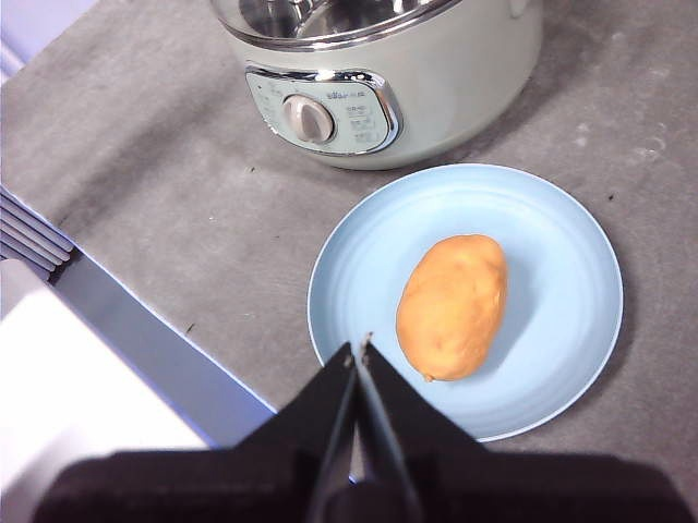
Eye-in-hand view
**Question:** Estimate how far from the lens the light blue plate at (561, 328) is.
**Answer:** 30.8 centimeters

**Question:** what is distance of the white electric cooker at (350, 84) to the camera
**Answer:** 31.9 centimeters

